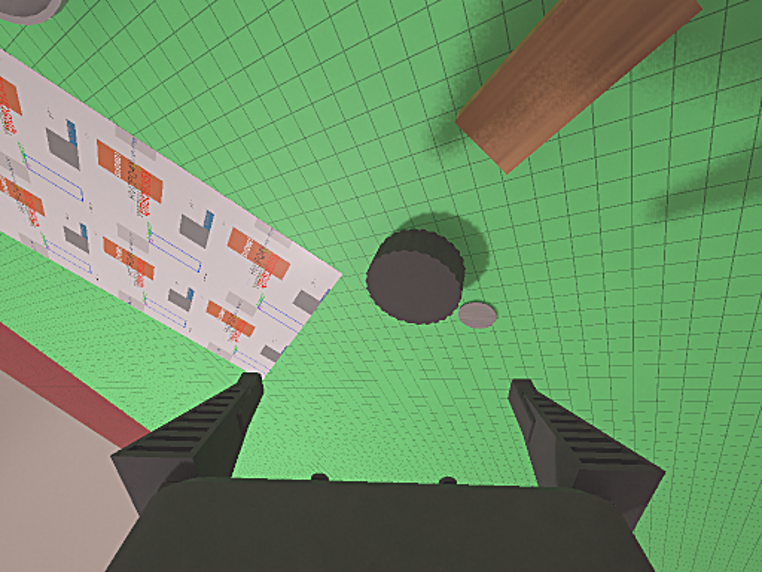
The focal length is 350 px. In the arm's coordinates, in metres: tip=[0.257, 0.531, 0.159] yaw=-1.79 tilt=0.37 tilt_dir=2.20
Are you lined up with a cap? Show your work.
Cap: pixel (417, 277)
Where the gripper would land: (419, 279)
Gap right in the picture ≈ -0.001 m
Gap up in the picture ≈ 0.001 m
Picture right, in the arm's axes = (cos(yaw), sin(yaw)) = (cos(-1.79), sin(-1.79)) = (-0.217, -0.976)
Picture up, in the arm's axes = (-sin(yaw), cos(yaw)) = (0.976, -0.217)
Move = gap right · picture right + gap up · picture up = -0.001 · (-0.217, -0.976) + 0.001 · (0.976, -0.217) = (0.001, 0.001) m
Target = tip + move = (0.257, 0.531) + (0.001, 0.001) = (0.258, 0.532) m
Length of the move = √(0.001² + 0.001²) = 0.001 m
Lined up (within 0.02 m)? 0.001 < 0.02, so yes
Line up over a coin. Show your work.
Coin: pixel (476, 315)
Where the gripper would land: (419, 279)
Gap right in the picture ≈ 0.038 m
Gap up in the picture ≈ -0.040 m
Picture right, in the arm's axes = (cos(yaw), sin(yaw)) = (cos(-1.79), sin(-1.79)) = (-0.217, -0.976)
Picture up, in the arm's axes = (-sin(yaw), cos(yaw)) = (0.976, -0.217)
Move = gap right · picture right + gap up · picture up = 0.038 · (-0.217, -0.976) + (-0.040) · (0.976, -0.217) = (-0.047, -0.028) m
Target = tip + move = (0.257, 0.531) + (-0.047, -0.028) = (0.210, 0.503) m
Length of the move = √((-0.047)² + (-0.028)²) = 0.055 m
Lined up already (within 0.02 m)? 0.055 ≥ 0.02, so no
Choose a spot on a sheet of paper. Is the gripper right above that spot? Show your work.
Sheet of paper: pixel (148, 227)
Where the gripper would land: (419, 279)
Gap right in the picture ≈ -0.219 m
Gap up in the picture ≈ -0.018 m (measured parallel to the ground, though from here the point appears above the landing spot)
Picture right, in the arm's axes = (cos(yaw), sin(yaw)) = (cos(-1.79), sin(-1.79)) = (-0.217, -0.976)
Picture up, in the arm's axes = (-sin(yaw), cos(yaw)) = (0.976, -0.217)
Move = gap right · picture right + gap up · picture up = -0.219 · (-0.217, -0.976) + (-0.018) · (0.976, -0.217) = (0.030, 0.218) m
Target = tip + move = (0.257, 0.531) + (0.030, 0.218) = (0.287, 0.749) m
Length of the move = √(0.030² + 0.218²) = 0.220 m
Lined up (within 0.02 m)? 0.220 ≥ 0.02, so no
